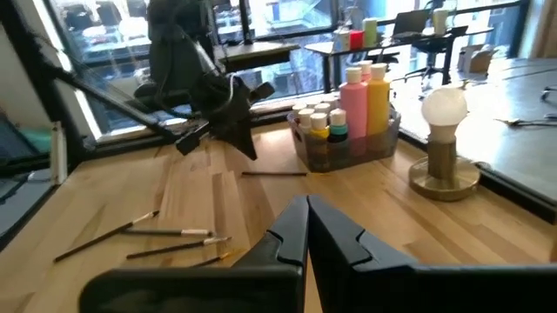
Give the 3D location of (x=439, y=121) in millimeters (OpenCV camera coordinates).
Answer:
(208, -47, 377)

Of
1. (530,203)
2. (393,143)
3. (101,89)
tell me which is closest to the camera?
(530,203)

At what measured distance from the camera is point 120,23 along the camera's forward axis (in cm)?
309.0

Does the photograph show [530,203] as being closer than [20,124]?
Yes

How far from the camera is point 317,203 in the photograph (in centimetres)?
9.5

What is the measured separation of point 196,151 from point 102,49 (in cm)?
331.3

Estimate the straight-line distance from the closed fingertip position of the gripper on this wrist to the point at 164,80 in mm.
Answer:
298

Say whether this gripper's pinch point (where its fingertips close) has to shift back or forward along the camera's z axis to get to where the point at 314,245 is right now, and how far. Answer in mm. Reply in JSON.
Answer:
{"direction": "back", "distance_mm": 21}

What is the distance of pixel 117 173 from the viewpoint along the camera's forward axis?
0.608 meters

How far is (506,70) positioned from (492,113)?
159.1 centimetres

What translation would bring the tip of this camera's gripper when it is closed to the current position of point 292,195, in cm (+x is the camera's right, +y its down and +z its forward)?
(0.4, 4.6, 35.9)

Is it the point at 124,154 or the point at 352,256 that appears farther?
the point at 124,154

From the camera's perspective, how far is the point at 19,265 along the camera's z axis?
1.267ft

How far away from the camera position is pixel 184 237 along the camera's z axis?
401 mm

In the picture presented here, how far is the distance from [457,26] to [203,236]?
299.1cm

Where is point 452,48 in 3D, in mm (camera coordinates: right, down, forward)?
(1702, -1091, 2825)

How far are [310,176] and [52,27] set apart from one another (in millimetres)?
3634

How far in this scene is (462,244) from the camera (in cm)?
33.6

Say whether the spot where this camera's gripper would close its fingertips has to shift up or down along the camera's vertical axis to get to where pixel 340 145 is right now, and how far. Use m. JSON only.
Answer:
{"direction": "up", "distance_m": 0.038}

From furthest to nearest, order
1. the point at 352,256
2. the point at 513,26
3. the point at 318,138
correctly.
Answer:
the point at 513,26, the point at 318,138, the point at 352,256

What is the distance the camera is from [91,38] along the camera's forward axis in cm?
309.3

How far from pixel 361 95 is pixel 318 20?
134.32 inches

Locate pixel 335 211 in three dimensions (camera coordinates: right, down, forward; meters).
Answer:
(0.016, 0.017, 0.088)

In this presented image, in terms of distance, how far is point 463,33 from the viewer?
8.289ft

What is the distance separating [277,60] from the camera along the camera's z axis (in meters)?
1.192

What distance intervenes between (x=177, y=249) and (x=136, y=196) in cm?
19.7

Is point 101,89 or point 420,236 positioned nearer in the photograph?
point 420,236
